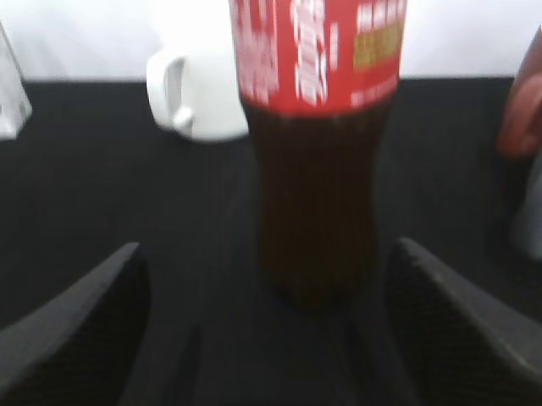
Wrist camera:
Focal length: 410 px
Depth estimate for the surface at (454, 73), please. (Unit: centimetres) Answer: 39.2 centimetres
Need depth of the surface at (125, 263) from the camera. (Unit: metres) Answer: 0.104 metres
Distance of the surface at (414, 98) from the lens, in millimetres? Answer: 363 millimetres
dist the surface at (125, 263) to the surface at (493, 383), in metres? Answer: 0.082 metres
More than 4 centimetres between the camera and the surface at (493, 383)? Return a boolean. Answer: true
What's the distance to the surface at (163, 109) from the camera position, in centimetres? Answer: 30.1 centimetres
